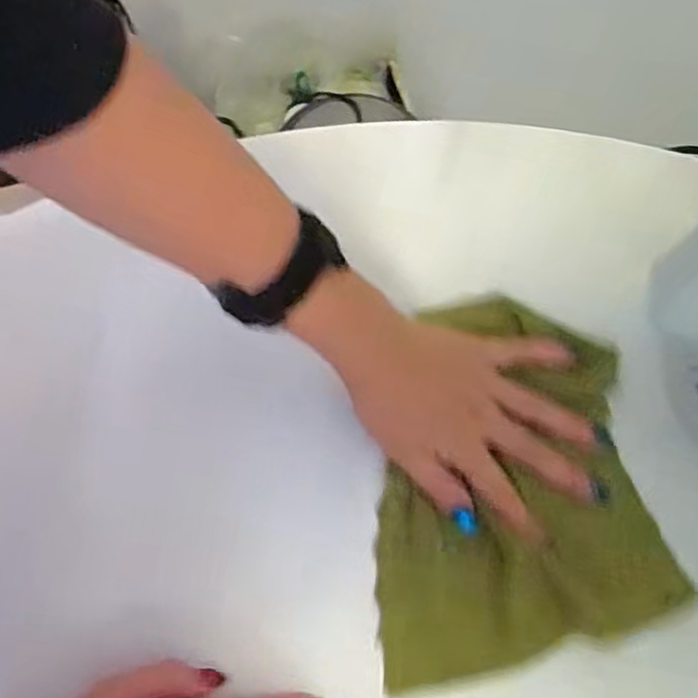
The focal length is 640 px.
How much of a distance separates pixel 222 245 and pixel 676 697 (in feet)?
1.196

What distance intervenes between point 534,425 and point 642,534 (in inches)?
3.38

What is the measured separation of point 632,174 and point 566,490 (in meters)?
0.211

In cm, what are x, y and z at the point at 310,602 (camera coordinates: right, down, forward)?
(-2.2, 14.4, 36.6)

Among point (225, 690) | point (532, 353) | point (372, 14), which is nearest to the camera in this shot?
point (225, 690)

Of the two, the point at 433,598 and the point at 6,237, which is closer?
the point at 433,598

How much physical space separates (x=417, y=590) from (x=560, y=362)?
0.522 feet

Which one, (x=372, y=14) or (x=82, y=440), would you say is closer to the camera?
(x=82, y=440)

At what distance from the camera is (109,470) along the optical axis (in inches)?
17.63

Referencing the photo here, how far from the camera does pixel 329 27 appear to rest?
4.077ft

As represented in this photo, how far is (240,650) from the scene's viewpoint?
356 millimetres

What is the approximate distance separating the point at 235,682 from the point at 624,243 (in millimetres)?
353

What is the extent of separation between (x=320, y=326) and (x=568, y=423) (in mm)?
162

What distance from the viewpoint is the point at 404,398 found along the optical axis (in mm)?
368

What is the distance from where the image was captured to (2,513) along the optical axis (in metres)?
0.438

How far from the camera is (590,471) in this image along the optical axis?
37.7 cm

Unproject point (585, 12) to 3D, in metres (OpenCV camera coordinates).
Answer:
(0.393, -0.558, 1.058)

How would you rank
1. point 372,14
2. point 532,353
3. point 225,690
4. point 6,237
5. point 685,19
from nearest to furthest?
point 225,690
point 532,353
point 6,237
point 685,19
point 372,14

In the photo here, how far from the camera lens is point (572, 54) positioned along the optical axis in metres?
1.149

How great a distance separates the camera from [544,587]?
0.352 metres

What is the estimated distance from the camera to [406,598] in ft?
1.185

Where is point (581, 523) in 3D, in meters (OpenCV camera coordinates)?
(0.133, 0.099, 0.366)
